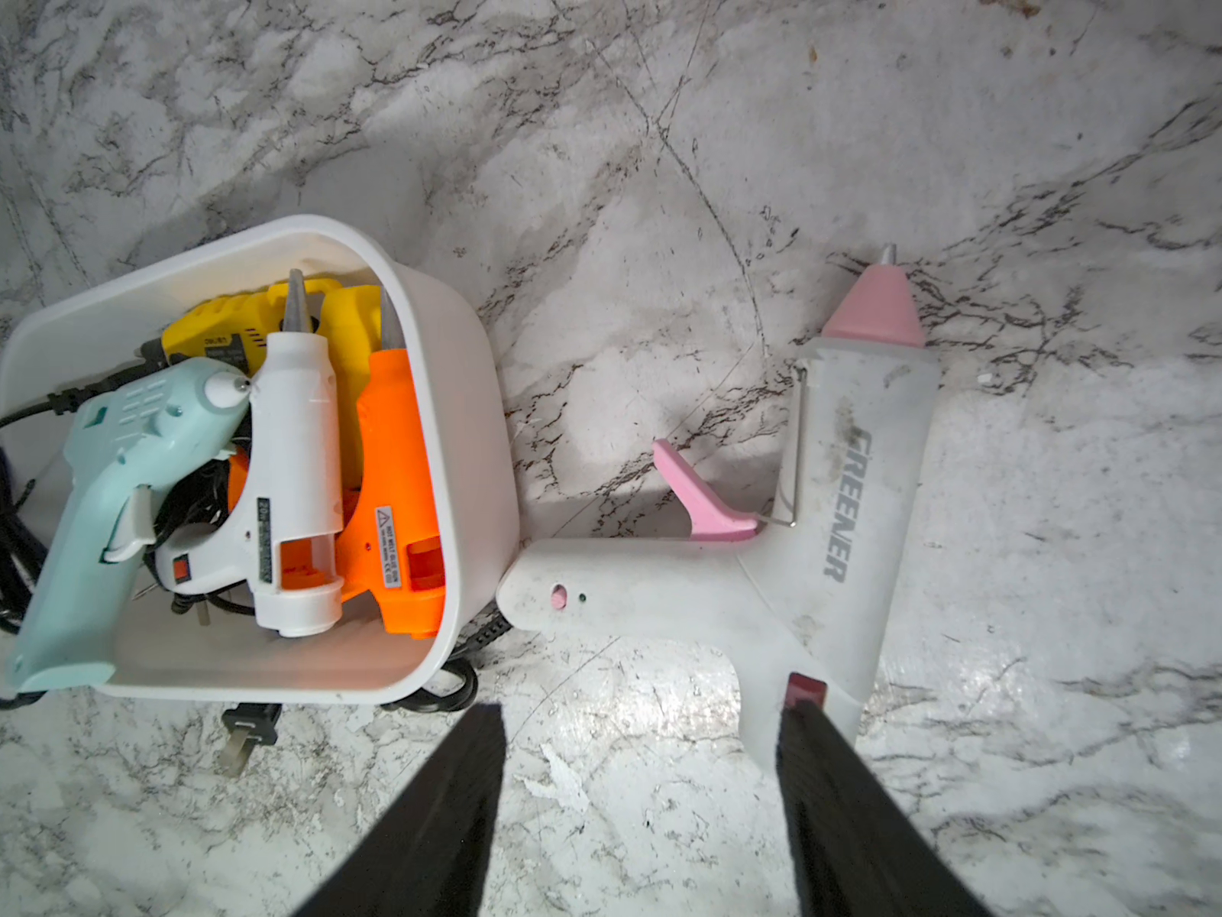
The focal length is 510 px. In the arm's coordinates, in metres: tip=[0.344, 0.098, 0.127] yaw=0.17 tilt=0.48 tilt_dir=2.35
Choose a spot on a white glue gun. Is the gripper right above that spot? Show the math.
White glue gun: at (779, 590)
Where the gripper would land: (717, 587)
Gap right in the image ~ 0.021 m
Gap up in the image ~ 0.004 m
Image right, in the arm's axes = (cos(yaw), sin(yaw)) = (cos(0.17), sin(0.17)) = (0.986, 0.169)
Image up, in the arm's axes = (-sin(yaw), cos(yaw)) = (-0.169, 0.986)
Move = gap right * image right + gap up * image up = 0.021 * (0.986, 0.169) + 0.004 * (-0.169, 0.986) = (0.020, 0.007) m
Target = tip + move = (0.344, 0.098) + (0.020, 0.007) = (0.364, 0.105) m
Distance to move = sqrt(0.020**2 + 0.007**2) = 0.021 m
Lined up (within 0.02 m)? 0.021 >= 0.02, so no
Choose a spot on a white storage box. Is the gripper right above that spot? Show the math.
White storage box: at (321, 660)
Where the gripper would land: (717, 587)
Gap right in the image ~ -0.159 m
Gap up in the image ~ -0.040 m
Image right, in the arm's axes = (cos(yaw), sin(yaw)) = (cos(0.17), sin(0.17)) = (0.986, 0.169)
Image up, in the arm's axes = (-sin(yaw), cos(yaw)) = (-0.169, 0.986)
Move = gap right * image right + gap up * image up = -0.159 * (0.986, 0.169) + (-0.040) * (-0.169, 0.986) = (-0.150, -0.066) m
Target = tip + move = (0.344, 0.098) + (-0.150, -0.066) = (0.194, 0.032) m
Distance to move = sqrt((-0.150)**2 + (-0.066)**2) = 0.164 m
Lined up (within 0.02 m)? 0.164 >= 0.02, so no
